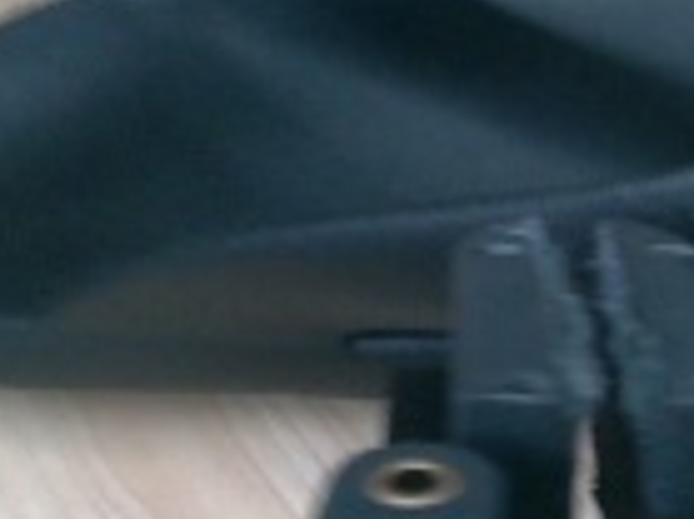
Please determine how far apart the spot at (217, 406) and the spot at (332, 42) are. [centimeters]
about 7.1 cm
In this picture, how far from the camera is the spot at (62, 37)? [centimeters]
about 22.3 cm
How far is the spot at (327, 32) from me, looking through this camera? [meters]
about 0.200 m
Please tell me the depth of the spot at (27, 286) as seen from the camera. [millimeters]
about 203 mm
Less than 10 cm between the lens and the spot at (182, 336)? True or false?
false
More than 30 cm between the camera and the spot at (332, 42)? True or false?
false
